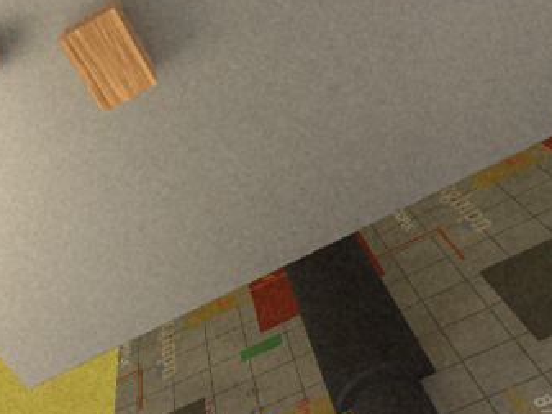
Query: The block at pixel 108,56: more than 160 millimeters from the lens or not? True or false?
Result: True
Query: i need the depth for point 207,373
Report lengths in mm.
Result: 623 millimeters
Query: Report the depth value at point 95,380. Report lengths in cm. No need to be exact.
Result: 163 centimeters
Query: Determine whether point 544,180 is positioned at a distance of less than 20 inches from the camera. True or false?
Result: False
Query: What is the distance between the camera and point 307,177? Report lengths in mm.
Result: 443 millimeters
